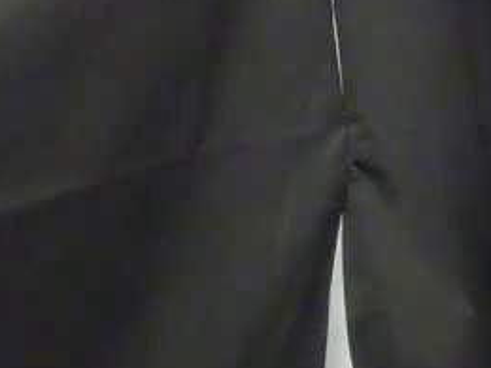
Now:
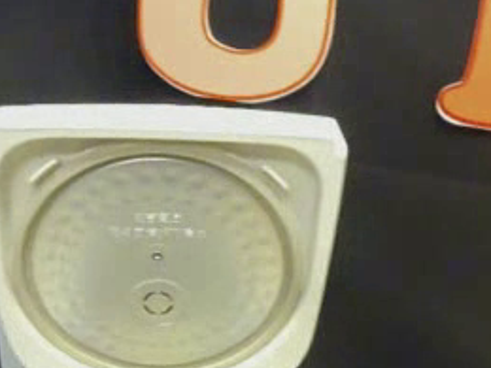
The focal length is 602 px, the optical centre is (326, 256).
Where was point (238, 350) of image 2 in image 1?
out of view
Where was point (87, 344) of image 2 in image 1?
out of view
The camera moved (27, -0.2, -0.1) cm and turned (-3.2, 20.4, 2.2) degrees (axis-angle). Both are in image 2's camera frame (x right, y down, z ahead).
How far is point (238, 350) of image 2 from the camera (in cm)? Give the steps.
In image 1: out of view, so can't triangulate
Depth by eye ≈ 47.2 cm
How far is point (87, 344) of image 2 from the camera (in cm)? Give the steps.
In image 1: out of view, so can't triangulate
Depth by eye ≈ 44.8 cm
